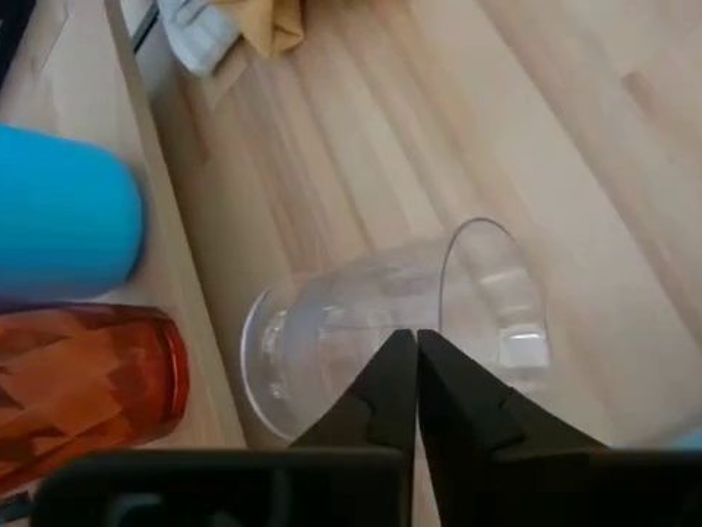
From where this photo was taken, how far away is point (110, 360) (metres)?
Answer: It's about 0.20 m away.
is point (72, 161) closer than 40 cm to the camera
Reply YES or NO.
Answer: YES
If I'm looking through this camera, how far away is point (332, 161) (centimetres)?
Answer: It's 24 cm away.
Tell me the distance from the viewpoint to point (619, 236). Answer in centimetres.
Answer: Around 15 cm.
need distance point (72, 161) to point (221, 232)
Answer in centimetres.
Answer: Around 9 cm, point to point.
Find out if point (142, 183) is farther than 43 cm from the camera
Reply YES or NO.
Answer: NO
